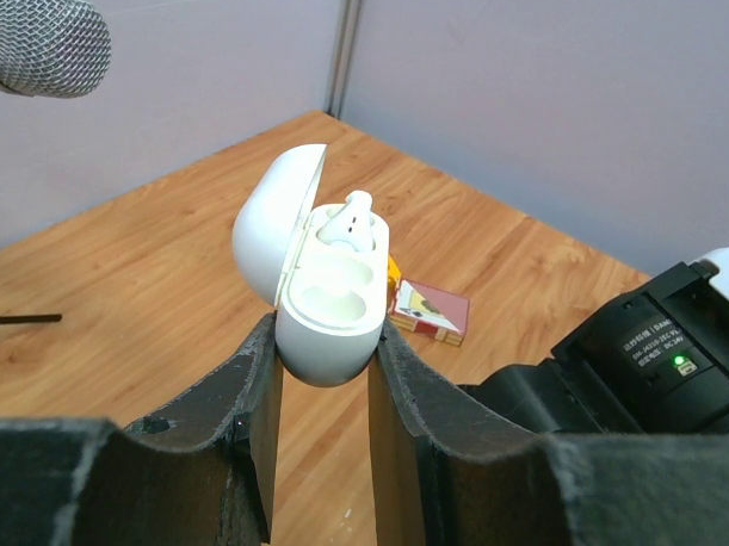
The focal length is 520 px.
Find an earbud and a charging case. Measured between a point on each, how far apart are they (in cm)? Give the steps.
Earbud: at (346, 233), depth ≈ 12.8 cm
Charging case: at (321, 283), depth ≈ 11.4 cm
Difference in the image plane ≈ 1.3 cm
Depth difference = 12.8 - 11.4 = 1.4 cm
Distance = sqrt(difference in the image plane^2 + depth difference^2) = sqrt(1.3^2 + 1.4^2) = 1.9 cm
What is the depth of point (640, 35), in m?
0.688
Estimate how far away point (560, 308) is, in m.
0.685
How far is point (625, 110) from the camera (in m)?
0.740
